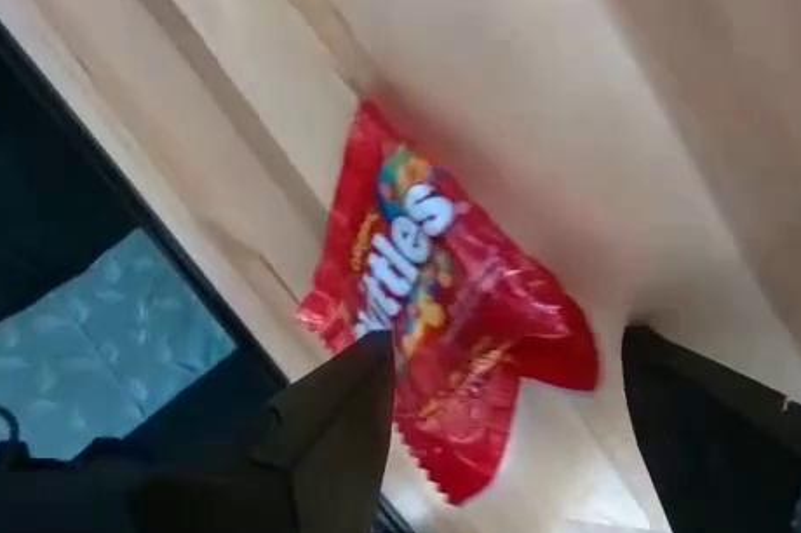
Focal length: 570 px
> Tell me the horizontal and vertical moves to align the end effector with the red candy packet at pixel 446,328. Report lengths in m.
It needs 0.014 m left and 0.004 m up.
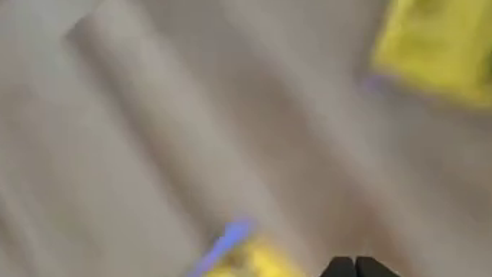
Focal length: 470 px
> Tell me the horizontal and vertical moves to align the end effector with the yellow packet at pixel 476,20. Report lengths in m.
It needs 0.063 m right and 0.056 m up.
